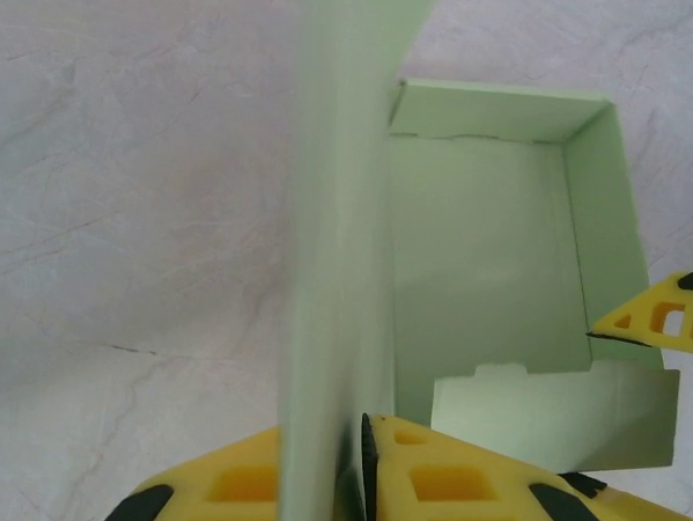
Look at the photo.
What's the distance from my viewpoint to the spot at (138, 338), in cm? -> 19.0cm
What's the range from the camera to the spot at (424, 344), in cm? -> 21.4cm
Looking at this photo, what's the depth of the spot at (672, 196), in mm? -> 287mm
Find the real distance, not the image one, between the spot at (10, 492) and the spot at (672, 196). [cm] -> 37.5cm
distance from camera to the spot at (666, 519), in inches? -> 6.1in
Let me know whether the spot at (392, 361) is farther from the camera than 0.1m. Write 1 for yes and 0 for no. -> 1
